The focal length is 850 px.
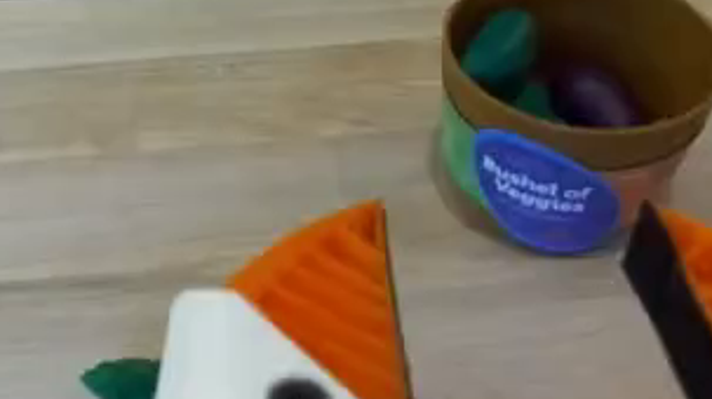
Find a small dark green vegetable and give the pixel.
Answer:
[118, 393]

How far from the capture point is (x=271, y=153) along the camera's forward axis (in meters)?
0.39

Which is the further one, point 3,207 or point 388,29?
point 388,29

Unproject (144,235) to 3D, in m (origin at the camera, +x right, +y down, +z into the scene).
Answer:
(-0.090, 0.015, 0.357)

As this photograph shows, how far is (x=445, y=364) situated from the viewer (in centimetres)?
32.8

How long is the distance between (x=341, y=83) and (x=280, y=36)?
45 mm

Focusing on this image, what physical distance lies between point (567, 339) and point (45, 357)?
0.20 m

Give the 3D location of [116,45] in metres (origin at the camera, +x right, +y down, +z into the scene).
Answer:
(-0.121, -0.078, 0.425)

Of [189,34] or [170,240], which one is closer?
[170,240]

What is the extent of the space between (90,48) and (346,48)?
0.13 metres

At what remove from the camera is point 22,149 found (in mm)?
385

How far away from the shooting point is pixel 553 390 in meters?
0.32

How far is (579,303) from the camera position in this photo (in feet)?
1.13

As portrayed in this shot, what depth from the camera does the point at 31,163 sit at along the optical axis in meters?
0.38

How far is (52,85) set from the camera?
0.41 m

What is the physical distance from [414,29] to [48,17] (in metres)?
0.19

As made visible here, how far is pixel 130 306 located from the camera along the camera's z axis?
1.104ft
